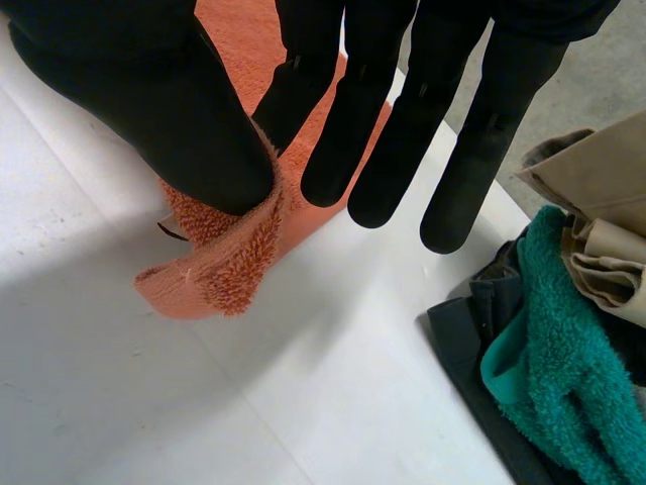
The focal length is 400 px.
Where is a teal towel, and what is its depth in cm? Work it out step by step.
Pixel: (555, 376)
Edges: (487, 388), (606, 341)
Size in the image = √((606 - 487)² + (388 - 341)²) = 128 px
Real size ≈ 6.1 cm
Distance from the camera = focal length × real size / size in the image = 400 × 6.1 / 128 = 19.1 cm
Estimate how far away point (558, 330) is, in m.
0.182
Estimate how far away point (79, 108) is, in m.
0.177
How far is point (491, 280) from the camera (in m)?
0.234
